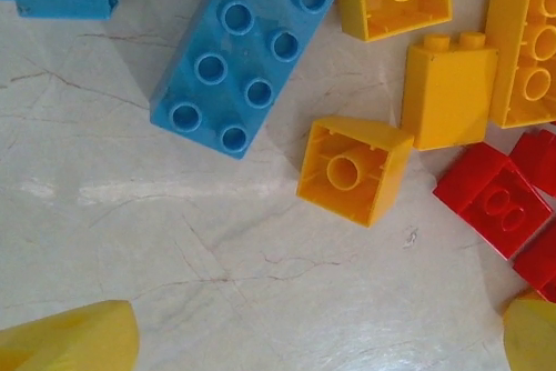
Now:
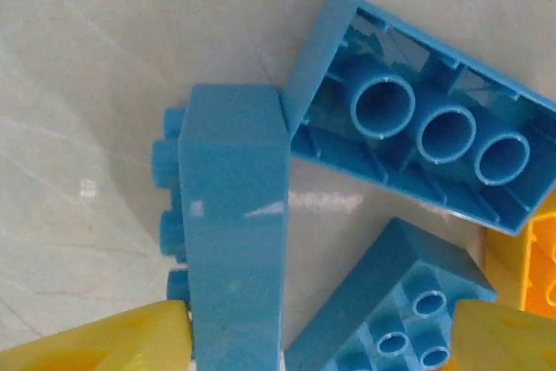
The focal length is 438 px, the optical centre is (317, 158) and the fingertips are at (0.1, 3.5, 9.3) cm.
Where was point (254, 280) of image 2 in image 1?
out of view
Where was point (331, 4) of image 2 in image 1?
out of view
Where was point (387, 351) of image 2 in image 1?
[235, 27]
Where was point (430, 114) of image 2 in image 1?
out of view
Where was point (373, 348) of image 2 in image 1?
[219, 26]
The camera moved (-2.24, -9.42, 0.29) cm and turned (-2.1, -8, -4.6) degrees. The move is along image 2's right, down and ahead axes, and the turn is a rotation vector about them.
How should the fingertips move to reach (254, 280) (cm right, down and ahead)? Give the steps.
Match in image 1: out of view, so can't triangulate
Estimated depth ≈ 8.8 cm
Right of the camera = (x − centre x) × depth ÷ focal length = (254 − 317) × 8.8 ÷ 438 = -1.3 cm
Down from the camera = (y − centre y) × depth ÷ focal length = (280 − 158) × 8.8 ÷ 438 = 2.5 cm
From the fingertips = (right, down, depth) − fingertips = (-1.3, 2.5, 8.8) − (0.1, 3.5, 9.3) = (-1.4, -1.0, -0.5) cm
Would closing now pinch that exact spot? maybe
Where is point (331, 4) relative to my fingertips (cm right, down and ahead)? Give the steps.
Match in image 1: out of view, so can't triangulate
Estimated depth ≈ 8.6 cm
Right of the camera = (x − centre x) × depth ÷ focal length = (331 − 317) × 8.6 ÷ 438 = 0.3 cm
Down from the camera = (y − centre y) × depth ÷ focal length = (4 − 158) × 8.6 ÷ 438 = -3.0 cm
From the fingertips = (right, down, depth) − fingertips = (0.3, -3.0, 8.6) − (0.1, 3.5, 9.3) = (0.2, -6.5, -0.7) cm
Would closing now pinch that exact spot? no
